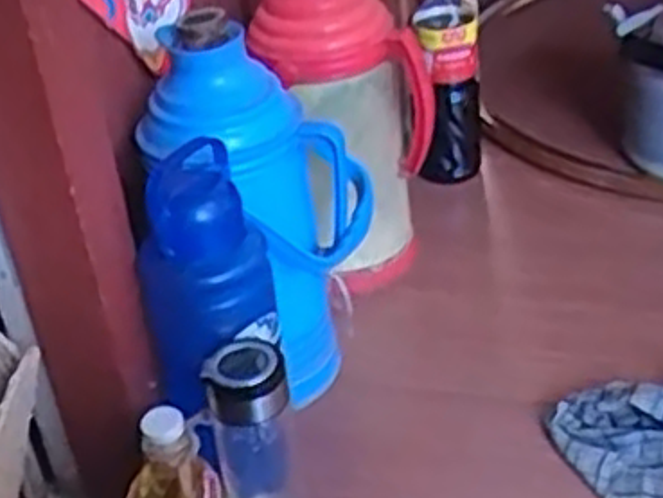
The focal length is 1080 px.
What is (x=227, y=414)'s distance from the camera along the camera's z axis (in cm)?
81.2

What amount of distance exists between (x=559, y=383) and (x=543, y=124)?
0.532 meters

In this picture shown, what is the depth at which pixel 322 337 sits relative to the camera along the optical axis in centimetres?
104.3

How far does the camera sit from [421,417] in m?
1.082

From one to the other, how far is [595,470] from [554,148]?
21.44 inches

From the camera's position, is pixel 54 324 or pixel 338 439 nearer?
pixel 54 324

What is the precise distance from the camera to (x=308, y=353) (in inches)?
40.36

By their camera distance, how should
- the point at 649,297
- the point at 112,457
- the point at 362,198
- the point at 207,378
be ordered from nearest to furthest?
1. the point at 207,378
2. the point at 112,457
3. the point at 362,198
4. the point at 649,297

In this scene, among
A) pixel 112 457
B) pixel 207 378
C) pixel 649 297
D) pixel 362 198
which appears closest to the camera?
pixel 207 378

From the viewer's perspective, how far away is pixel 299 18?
3.427 ft

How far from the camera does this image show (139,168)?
3.075 ft

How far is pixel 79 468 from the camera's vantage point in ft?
3.169

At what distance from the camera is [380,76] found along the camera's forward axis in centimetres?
105.4

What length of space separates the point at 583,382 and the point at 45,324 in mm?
498

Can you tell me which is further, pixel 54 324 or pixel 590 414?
pixel 590 414

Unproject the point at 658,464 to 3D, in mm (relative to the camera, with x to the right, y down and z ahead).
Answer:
(285, 188, 952)

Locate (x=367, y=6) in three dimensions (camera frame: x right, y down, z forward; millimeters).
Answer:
(35, -235, 1050)

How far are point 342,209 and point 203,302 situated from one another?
21.9 cm

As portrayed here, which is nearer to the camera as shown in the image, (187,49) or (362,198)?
(187,49)

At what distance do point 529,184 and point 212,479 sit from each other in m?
0.647

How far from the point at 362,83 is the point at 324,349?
260mm

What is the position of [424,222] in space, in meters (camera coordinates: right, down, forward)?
(0.107, -0.031, 1.243)

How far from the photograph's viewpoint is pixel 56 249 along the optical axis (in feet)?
2.647
